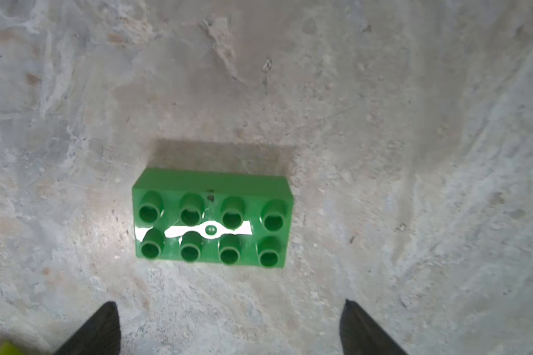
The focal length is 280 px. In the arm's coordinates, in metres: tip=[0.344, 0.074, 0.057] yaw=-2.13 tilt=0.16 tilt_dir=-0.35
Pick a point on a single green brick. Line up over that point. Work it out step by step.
Single green brick: at (212, 218)
Spot straight below the gripper: (229, 264)
Error right in the picture: about -0.007 m
Error up in the picture: about 0.019 m
Picture right, in the arm's axes = (cos(yaw), sin(yaw)) = (cos(-2.13), sin(-2.13)) = (-0.531, -0.848)
Picture up, in the arm's axes = (-sin(yaw), cos(yaw)) = (0.848, -0.531)
Move = error right * picture right + error up * picture up = -0.007 * (-0.531, -0.848) + 0.019 * (0.848, -0.531) = (0.020, -0.004) m
Goal = tip + move = (0.344, 0.074) + (0.020, -0.004) = (0.364, 0.070) m
Distance to move = sqrt(0.020^2 + (-0.004)^2) = 0.02040 m
Lined up to begin with (within 0.02 m)? 0.02040 >= 0.02, so no
